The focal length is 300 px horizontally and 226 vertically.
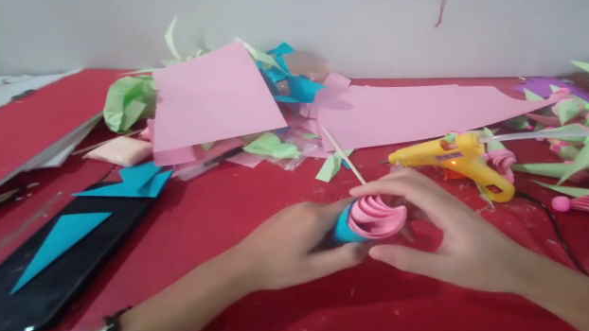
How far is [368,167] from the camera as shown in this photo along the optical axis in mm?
362

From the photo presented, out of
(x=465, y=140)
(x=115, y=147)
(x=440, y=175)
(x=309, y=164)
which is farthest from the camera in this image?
(x=115, y=147)

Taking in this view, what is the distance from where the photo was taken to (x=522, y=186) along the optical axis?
0.31 metres

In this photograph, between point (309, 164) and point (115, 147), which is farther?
point (115, 147)

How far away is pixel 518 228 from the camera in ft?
0.88

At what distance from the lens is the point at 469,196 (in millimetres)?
305

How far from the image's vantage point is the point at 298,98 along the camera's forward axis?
18.17 inches

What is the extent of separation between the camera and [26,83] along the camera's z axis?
0.59 m

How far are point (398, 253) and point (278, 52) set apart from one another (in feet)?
1.37

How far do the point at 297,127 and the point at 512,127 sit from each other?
30.8 cm

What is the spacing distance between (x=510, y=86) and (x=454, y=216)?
1.678 feet

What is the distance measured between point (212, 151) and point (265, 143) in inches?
2.81

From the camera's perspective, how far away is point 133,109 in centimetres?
45.0

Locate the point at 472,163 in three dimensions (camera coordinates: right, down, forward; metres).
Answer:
(0.173, 0.000, 0.270)

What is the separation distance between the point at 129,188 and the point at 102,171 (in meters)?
0.09

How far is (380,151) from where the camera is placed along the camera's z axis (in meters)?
0.39

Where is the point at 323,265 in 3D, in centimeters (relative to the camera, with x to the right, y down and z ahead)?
(2.1, 8.5, 21.7)

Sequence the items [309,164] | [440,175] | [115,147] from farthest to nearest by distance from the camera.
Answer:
[115,147] → [309,164] → [440,175]

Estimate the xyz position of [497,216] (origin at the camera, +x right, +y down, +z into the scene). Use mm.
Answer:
(201, 69, 283)

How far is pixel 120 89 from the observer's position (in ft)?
1.42

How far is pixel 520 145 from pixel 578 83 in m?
0.33

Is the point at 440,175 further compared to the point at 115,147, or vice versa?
the point at 115,147

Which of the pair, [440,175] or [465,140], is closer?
[465,140]
